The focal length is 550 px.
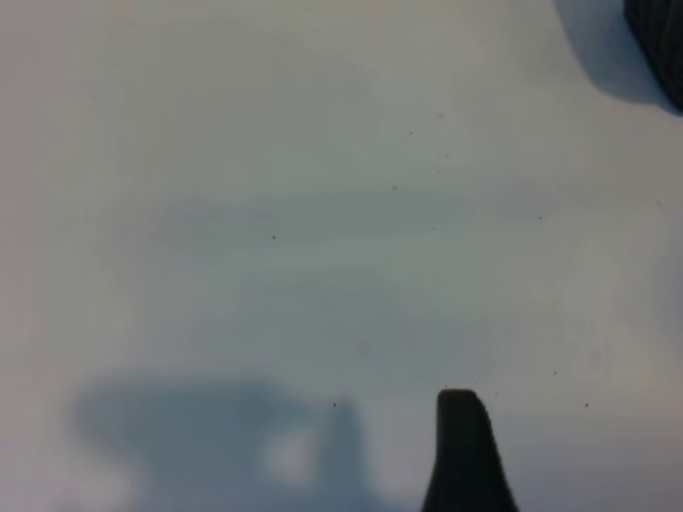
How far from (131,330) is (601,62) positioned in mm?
358

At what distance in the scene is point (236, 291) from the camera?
319 millimetres

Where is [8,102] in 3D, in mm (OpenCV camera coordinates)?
(-227, -93, 371)

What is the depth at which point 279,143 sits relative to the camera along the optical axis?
0.359 meters

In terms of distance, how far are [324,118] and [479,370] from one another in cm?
18.8

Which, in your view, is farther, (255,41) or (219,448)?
(255,41)

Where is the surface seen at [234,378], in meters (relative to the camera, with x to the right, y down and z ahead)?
(-0.062, 0.074, 0.300)

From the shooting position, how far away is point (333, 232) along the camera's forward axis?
335 millimetres

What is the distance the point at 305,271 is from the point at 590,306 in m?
0.166

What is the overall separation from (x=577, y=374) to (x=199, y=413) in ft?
0.673

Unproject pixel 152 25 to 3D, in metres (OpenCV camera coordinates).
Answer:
(-0.141, -0.156, 0.398)

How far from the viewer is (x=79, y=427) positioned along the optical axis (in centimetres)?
28.9

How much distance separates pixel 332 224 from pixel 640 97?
0.232 m

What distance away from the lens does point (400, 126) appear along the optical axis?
1.204 feet

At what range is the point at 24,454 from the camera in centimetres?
28.3

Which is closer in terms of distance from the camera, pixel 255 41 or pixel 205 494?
pixel 205 494

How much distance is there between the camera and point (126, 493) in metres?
0.277

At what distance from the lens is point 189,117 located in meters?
0.367

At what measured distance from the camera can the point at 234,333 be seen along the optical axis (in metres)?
0.309

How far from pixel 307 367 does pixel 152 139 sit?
0.594 ft
